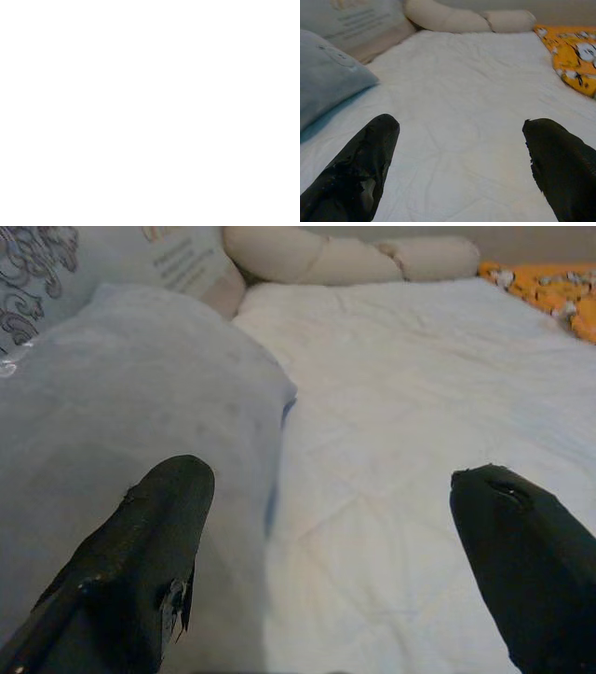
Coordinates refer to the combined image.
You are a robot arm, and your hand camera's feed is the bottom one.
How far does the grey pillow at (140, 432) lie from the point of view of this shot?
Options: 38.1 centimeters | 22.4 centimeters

22.4 centimeters

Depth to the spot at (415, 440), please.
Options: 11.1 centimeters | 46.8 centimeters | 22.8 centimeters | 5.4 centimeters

46.8 centimeters

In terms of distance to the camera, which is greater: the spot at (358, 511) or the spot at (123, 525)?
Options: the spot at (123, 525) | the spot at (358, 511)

the spot at (358, 511)

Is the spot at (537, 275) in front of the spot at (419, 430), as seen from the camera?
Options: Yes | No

No

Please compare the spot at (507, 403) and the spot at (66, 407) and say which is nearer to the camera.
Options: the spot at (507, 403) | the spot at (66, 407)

the spot at (66, 407)

